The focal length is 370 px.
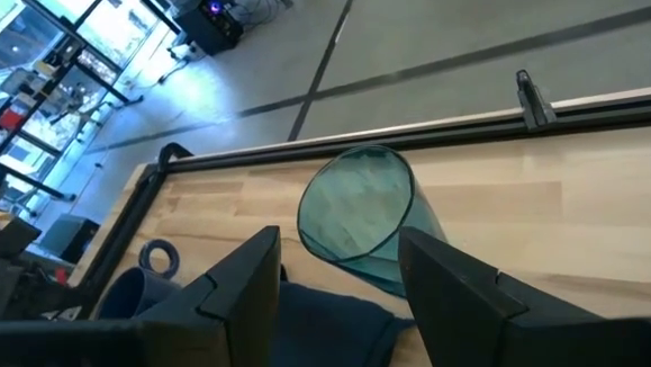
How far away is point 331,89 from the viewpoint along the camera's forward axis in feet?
7.240

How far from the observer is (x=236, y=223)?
1.896 ft

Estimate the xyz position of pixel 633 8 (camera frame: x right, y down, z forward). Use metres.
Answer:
(1.172, -0.666, 1.408)

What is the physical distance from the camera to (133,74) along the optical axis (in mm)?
4326

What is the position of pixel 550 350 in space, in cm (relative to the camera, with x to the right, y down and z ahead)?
(3.2, 2.4, 5.2)

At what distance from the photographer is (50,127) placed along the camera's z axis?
149.23 inches

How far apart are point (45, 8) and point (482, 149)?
15.516 ft

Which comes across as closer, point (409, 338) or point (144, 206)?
point (409, 338)

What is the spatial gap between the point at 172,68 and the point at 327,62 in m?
2.577

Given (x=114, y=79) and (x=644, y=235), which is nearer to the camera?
(x=644, y=235)

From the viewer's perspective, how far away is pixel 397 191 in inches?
10.87

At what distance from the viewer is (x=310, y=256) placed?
18.04 inches

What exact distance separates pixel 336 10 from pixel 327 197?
278.5 cm

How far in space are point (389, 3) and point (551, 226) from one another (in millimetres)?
2384

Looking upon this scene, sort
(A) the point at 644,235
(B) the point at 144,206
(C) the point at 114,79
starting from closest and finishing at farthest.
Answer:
(A) the point at 644,235, (B) the point at 144,206, (C) the point at 114,79

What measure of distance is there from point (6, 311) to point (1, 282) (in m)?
0.034

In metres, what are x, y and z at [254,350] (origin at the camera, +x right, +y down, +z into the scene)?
(-0.014, 0.034, 0.074)

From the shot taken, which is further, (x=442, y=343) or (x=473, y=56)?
(x=473, y=56)

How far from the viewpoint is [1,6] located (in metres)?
3.393

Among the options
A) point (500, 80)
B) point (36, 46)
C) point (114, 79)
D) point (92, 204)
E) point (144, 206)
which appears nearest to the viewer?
point (144, 206)

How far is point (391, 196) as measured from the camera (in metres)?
0.282

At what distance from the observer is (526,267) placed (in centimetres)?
32.1

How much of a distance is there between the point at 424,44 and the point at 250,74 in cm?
151.2
